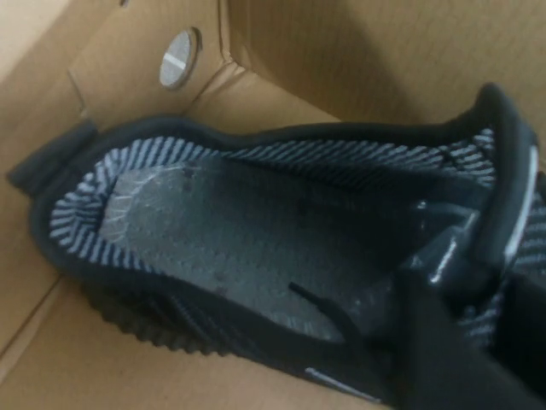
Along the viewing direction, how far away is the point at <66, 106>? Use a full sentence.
The camera is separated from the point at <66, 106> by 159 mm.
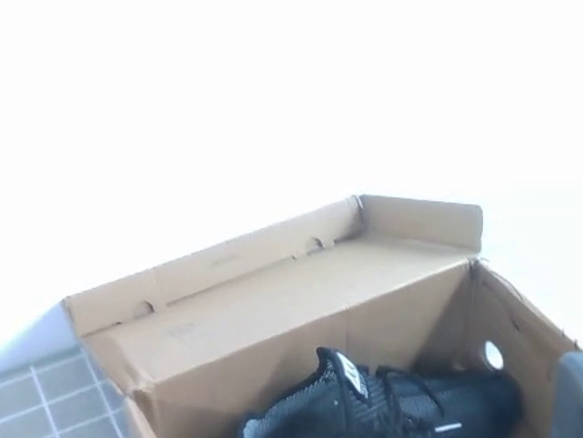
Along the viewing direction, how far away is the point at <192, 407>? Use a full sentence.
The camera is separated from the point at <192, 407> by 623 mm.
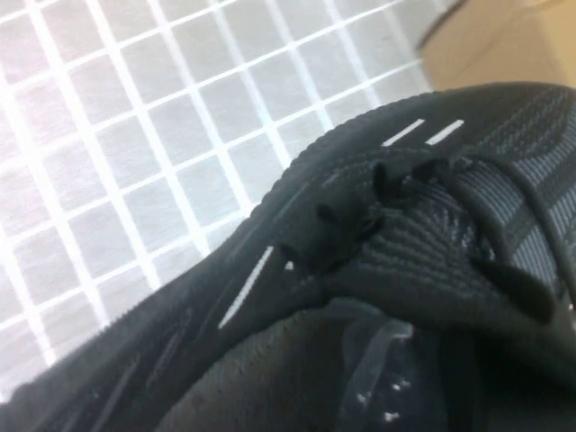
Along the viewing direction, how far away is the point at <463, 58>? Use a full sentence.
The camera is separated from the point at <463, 58> by 341 mm.
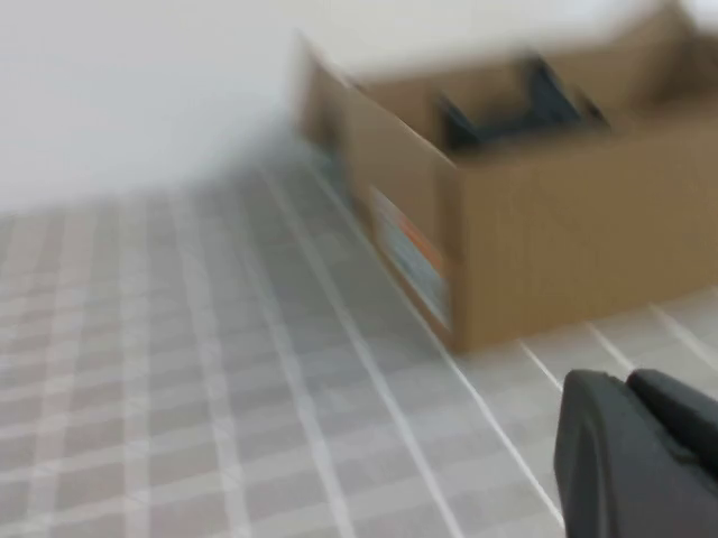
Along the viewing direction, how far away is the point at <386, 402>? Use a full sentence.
The camera is separated from the point at <386, 402> by 395 mm.
